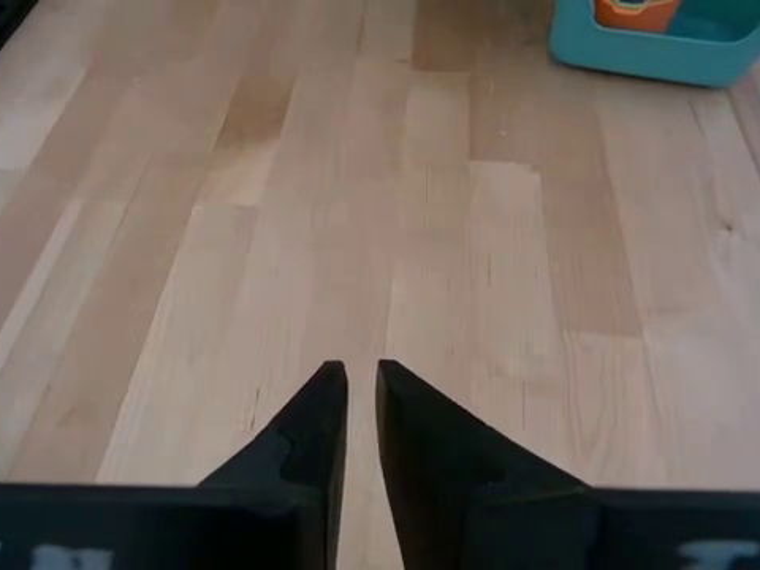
What distance along the pointing axis separates the jaws from the basket at (662, 48)? Roughly is fine.
Looks like 294 mm.
The basket at (662, 48) — how much sideways and how much up or down to line up? Roughly is fine.
It needs 234 mm right and 93 mm up.
